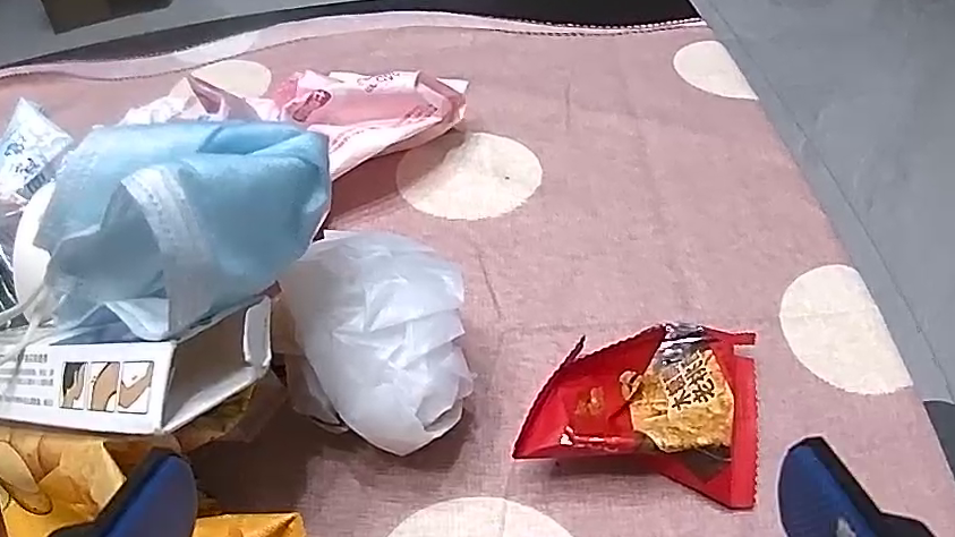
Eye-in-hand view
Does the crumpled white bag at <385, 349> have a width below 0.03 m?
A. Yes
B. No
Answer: B
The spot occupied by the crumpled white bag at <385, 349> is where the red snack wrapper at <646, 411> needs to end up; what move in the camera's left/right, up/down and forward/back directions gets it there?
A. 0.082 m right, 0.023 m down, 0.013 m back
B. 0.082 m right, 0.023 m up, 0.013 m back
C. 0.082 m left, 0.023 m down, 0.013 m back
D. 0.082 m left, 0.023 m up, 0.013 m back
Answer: D
